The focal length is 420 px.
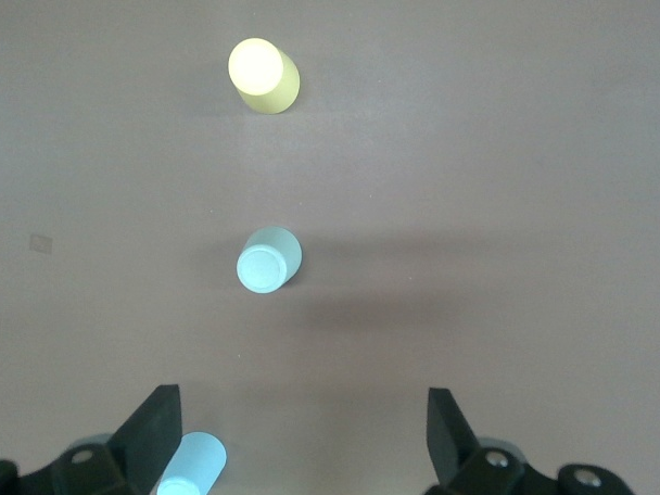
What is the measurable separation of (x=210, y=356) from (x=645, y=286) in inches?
23.16

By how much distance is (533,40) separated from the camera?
49.0cm

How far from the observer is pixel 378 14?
0.493m

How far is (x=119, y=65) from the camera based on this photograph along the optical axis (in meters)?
0.516

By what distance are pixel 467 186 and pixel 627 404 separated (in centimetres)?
38.1

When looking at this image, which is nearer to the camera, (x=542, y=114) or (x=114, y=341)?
(x=542, y=114)

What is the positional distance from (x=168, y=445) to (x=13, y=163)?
566 millimetres

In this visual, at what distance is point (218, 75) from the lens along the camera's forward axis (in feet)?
1.684

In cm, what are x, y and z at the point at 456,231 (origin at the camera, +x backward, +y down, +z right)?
(-53.6, -2.0, 16.2)

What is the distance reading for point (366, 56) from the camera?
1.647 feet

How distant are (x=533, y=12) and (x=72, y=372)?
76.5 cm

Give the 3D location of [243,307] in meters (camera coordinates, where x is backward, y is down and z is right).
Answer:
(-0.568, 0.081, -0.116)

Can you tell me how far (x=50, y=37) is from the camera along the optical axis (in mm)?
513

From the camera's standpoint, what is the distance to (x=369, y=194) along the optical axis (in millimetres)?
533

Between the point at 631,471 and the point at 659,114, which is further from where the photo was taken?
the point at 631,471

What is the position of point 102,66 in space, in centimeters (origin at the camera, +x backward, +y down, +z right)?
(-51.7, -22.3, -28.1)

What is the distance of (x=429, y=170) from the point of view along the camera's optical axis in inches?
20.61

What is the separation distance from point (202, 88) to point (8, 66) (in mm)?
244

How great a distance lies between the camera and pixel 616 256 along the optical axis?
1.748ft

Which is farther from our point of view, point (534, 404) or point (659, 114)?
point (534, 404)

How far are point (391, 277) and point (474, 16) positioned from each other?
1.085ft
